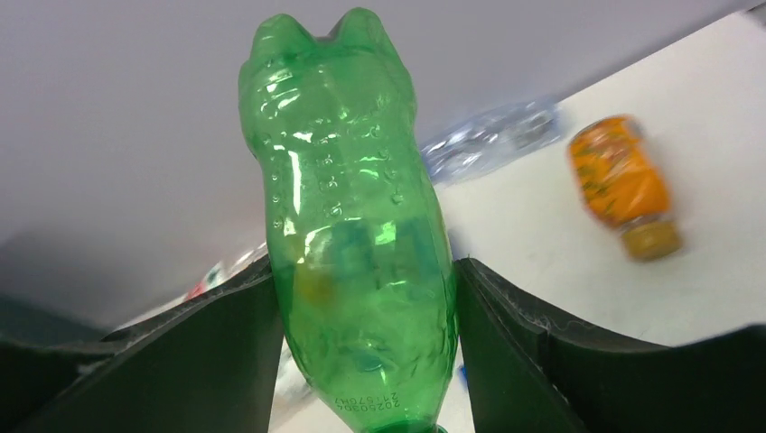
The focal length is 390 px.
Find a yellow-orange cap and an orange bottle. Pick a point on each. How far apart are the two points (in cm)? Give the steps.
Yellow-orange cap: pixel (649, 239), depth ≈ 30.0 cm
Orange bottle: pixel (626, 196), depth ≈ 30.9 cm
Difference across the image ≈ 3.6 cm
Depth difference = 30.9 - 30.0 = 0.9 cm
Distance = sqrt(difference across the image^2 + depth difference^2) = sqrt(3.6^2 + 0.9^2) = 3.7 cm
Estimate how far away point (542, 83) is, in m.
0.431
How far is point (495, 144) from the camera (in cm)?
43.5
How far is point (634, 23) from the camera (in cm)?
38.6
